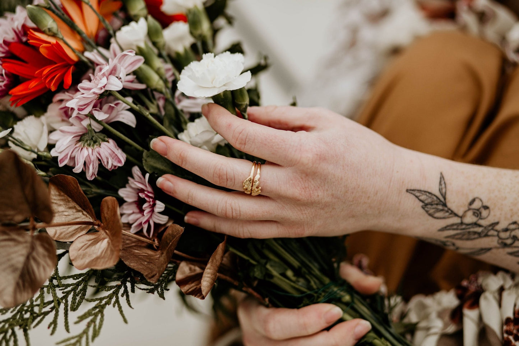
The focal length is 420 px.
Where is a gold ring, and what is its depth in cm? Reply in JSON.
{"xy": [253, 182], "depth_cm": 30.7}
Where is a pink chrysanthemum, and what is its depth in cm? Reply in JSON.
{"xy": [108, 80], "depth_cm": 28.6}
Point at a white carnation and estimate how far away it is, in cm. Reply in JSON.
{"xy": [214, 75], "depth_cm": 28.7}
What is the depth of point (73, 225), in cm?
28.4
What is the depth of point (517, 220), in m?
0.37
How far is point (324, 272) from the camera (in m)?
0.39
